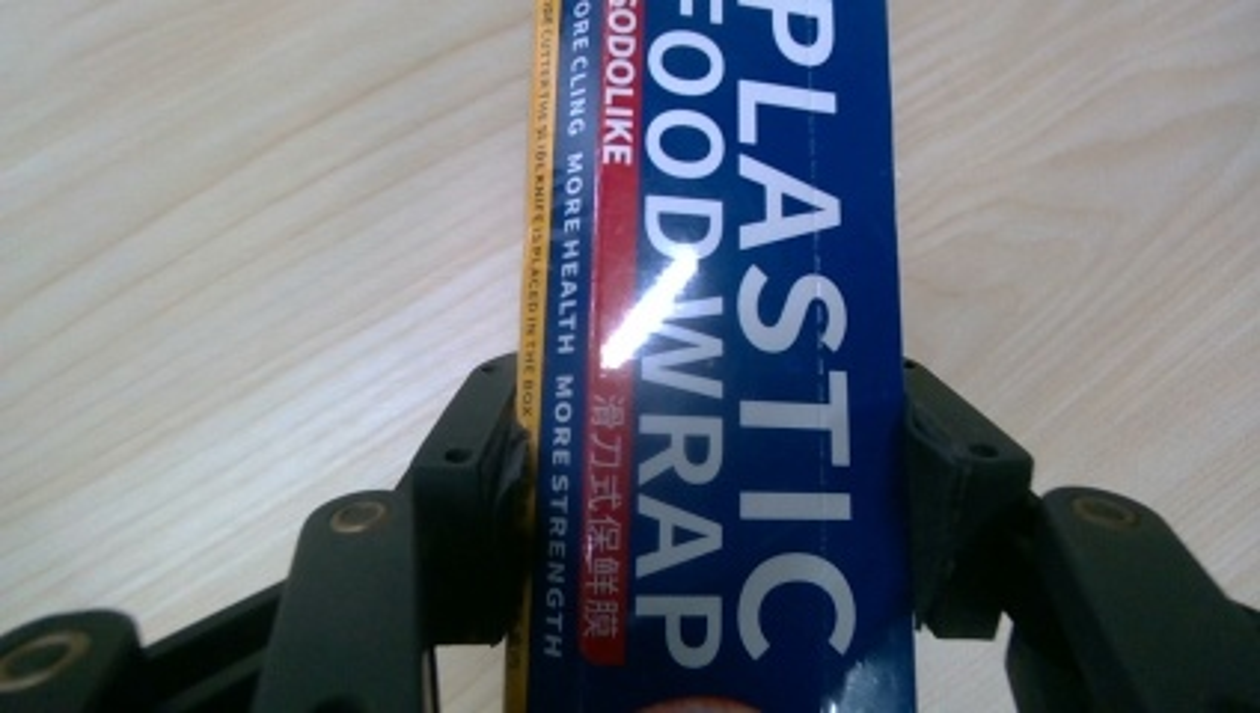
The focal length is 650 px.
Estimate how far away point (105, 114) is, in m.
0.158
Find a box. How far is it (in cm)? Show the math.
Position in the image: (711, 375)
Endpoints: (521, 356), (898, 356)
Span in the image = 898 - 521 = 377 px
Actual span ≈ 5.1 cm
Depth = focal length * actual span / span in the image = 650 * 5.1 / 377 = 8.8 cm
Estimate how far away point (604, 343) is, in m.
0.084
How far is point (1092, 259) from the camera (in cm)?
17.5
